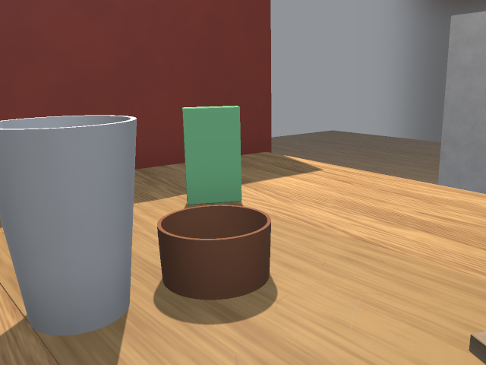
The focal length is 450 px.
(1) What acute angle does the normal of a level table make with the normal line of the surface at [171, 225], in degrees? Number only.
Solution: 88
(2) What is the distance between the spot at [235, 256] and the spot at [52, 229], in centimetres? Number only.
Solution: 10
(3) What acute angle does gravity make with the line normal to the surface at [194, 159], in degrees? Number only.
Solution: 90
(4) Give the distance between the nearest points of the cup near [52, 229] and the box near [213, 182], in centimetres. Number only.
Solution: 18
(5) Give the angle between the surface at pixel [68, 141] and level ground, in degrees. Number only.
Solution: 84
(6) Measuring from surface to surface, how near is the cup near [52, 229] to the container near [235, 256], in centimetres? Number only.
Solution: 2
